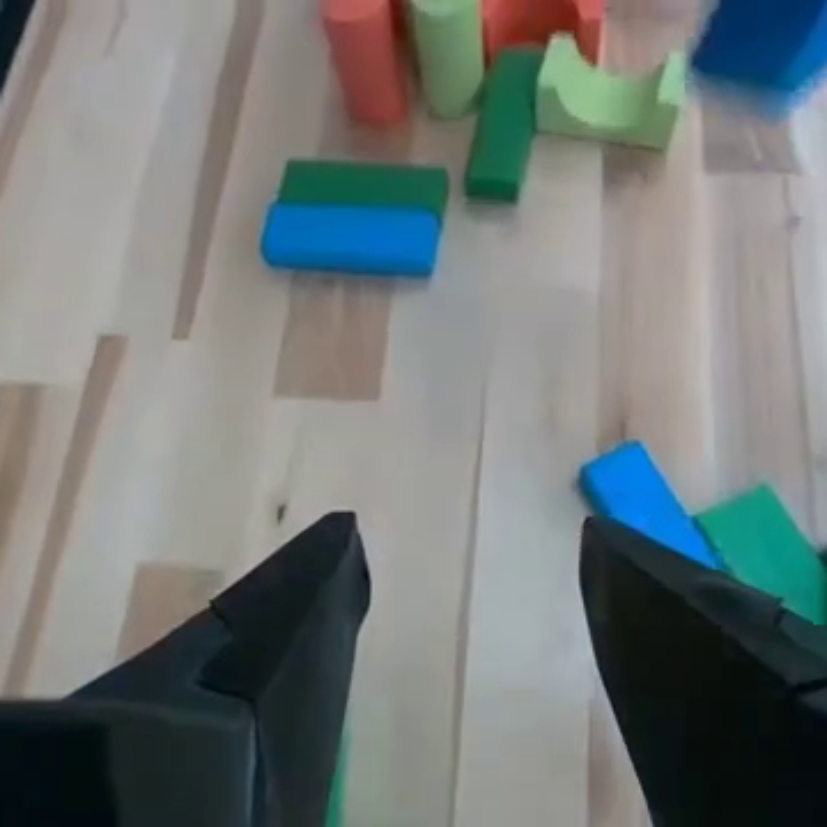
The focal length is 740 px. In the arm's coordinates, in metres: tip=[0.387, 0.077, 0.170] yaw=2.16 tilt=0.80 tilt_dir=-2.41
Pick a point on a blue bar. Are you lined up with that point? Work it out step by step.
Blue bar: pixel (348, 240)
Going straight down, the gripper lands at: (507, 668)
Gap right in the image ≈ -0.059 m
Gap up in the image ≈ 0.175 m
Image right, in the arm's axes = (cos(yaw), sin(yaw)) = (cos(2.16), sin(2.16)) = (-0.556, 0.831)
Image up, in the arm's axes = (-sin(yaw), cos(yaw)) = (-0.831, -0.556)
Move = gap right × image right + gap up × image up = -0.059 × (-0.556, 0.831) + 0.175 × (-0.831, -0.556) = (-0.113, -0.146) m
New position = tip + move = (0.387, 0.077) + (-0.113, -0.146) = (0.274, -0.069) m
Distance to move = √((-0.113)² + (-0.146)²) = 0.185 m
Lined up (within 0.02 m)? 0.185 ≥ 0.02, so no
